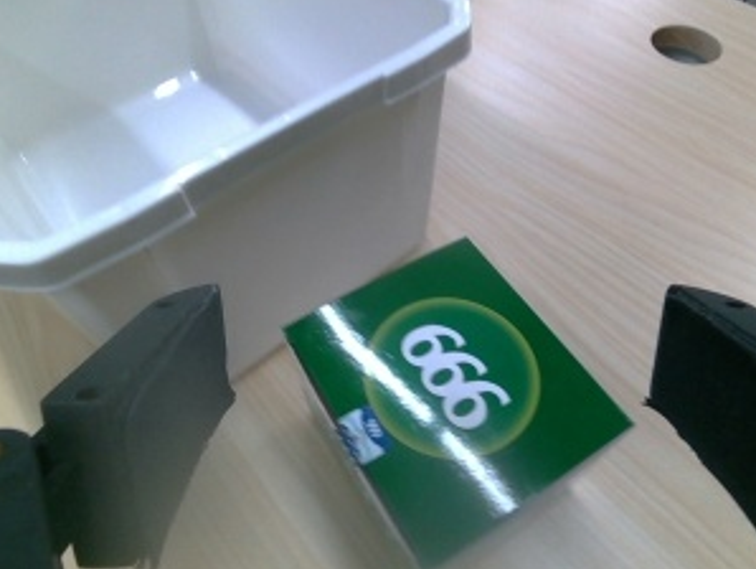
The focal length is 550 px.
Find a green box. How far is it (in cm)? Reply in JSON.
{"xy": [470, 412], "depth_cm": 16.5}
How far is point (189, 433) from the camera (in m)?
0.083
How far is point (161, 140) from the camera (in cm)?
34.8
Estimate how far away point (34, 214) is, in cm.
29.2
